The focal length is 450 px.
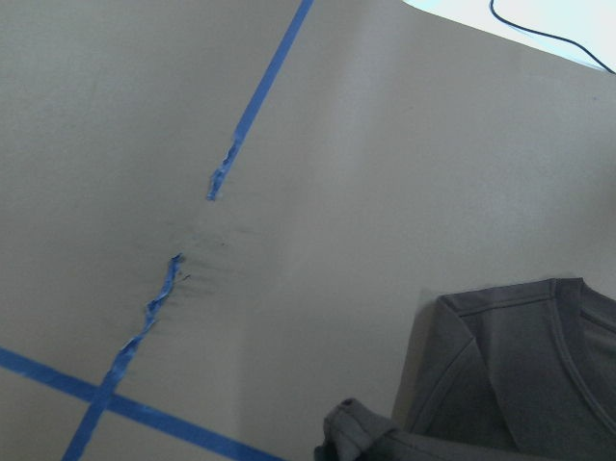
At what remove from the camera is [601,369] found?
12.00 inches

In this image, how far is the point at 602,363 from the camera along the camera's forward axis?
30.6 centimetres

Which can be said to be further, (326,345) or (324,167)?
(324,167)

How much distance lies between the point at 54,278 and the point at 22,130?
4.90 inches

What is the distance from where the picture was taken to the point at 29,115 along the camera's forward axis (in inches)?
13.47

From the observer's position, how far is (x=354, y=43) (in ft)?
1.33

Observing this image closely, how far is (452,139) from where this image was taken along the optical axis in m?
0.37

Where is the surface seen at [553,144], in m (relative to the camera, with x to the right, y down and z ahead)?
(0.209, -0.073, 0.381)

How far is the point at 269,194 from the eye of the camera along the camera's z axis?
0.34m

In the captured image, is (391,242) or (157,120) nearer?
(391,242)

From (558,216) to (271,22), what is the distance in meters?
0.29

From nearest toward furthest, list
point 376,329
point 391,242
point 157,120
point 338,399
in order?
point 338,399 → point 376,329 → point 391,242 → point 157,120

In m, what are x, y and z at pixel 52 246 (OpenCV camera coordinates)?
(-0.173, 0.011, 0.303)

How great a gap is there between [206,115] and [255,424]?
0.23 metres

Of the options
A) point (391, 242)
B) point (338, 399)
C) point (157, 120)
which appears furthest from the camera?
point (157, 120)

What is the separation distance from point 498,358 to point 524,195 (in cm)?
13.5

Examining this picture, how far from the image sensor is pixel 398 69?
1.302 ft

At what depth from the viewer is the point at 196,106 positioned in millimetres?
360

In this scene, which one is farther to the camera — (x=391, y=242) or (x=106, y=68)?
(x=106, y=68)

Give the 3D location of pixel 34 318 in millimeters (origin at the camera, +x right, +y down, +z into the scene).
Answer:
(-174, 56, 283)

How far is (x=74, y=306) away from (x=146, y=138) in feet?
0.44

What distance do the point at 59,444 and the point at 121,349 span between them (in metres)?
0.06

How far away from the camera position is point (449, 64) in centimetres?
40.5
